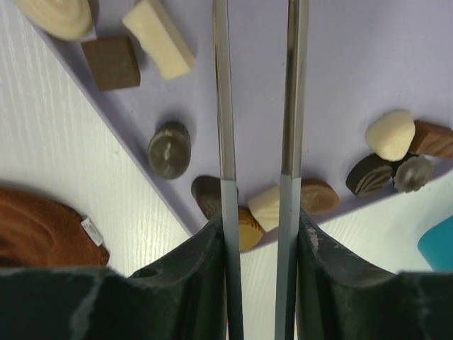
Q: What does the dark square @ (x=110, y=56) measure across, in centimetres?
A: Something like 2.2 cm.
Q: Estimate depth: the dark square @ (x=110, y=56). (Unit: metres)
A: Roughly 0.143 m.
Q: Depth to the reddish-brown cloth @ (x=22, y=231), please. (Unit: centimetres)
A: Close to 20.6 cm.
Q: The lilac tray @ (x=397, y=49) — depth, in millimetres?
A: Roughly 183 mm from the viewpoint.
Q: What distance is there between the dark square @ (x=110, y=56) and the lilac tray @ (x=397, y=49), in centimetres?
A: Looks like 15.9 cm.
